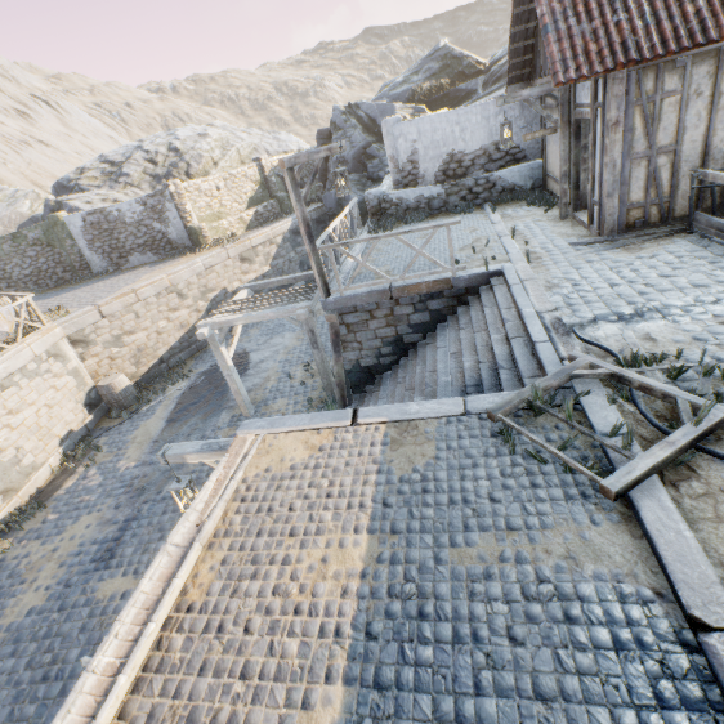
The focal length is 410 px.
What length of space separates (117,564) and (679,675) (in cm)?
951

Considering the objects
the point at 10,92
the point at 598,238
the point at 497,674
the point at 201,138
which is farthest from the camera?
the point at 10,92

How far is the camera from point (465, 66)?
2662cm

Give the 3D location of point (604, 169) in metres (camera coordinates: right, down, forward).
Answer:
(4.68, -3.70, 8.00)

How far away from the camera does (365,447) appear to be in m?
4.77

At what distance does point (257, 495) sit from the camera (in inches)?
178

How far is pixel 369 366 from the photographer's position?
10382 millimetres

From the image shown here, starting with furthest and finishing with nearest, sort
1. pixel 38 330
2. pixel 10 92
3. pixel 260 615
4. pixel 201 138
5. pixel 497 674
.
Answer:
pixel 10 92 → pixel 201 138 → pixel 38 330 → pixel 260 615 → pixel 497 674

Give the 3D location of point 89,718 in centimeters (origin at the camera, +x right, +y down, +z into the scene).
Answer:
(-193, 253, 289)

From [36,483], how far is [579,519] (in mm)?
13886

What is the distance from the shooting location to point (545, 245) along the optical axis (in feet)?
29.9

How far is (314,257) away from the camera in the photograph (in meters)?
9.09

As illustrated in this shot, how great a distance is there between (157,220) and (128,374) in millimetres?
8795

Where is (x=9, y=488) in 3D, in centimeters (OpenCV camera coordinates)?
(-939, 339, 1093)

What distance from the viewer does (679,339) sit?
5.06 metres

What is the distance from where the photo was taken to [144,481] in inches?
423

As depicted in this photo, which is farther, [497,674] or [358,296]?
[358,296]

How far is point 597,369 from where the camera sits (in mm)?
4745

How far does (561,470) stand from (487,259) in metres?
6.40

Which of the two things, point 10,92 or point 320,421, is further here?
point 10,92

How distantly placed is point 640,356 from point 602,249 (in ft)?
14.3

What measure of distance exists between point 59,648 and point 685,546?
30.9 feet

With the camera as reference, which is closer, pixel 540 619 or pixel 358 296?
pixel 540 619
